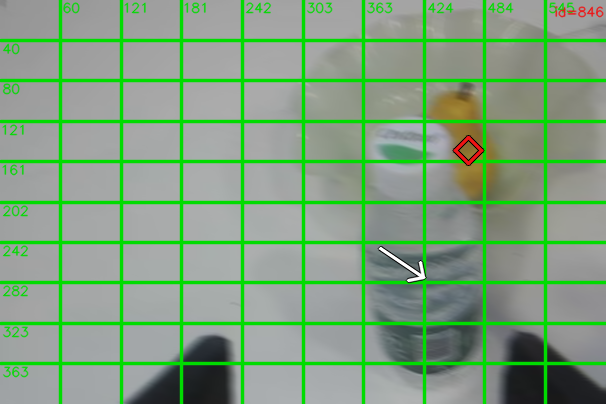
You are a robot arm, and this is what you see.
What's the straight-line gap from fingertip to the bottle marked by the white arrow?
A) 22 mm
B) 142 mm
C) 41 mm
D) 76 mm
B)
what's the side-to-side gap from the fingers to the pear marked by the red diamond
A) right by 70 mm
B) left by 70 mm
A)
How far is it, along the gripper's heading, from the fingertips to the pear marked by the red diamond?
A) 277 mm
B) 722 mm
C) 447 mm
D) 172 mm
A)
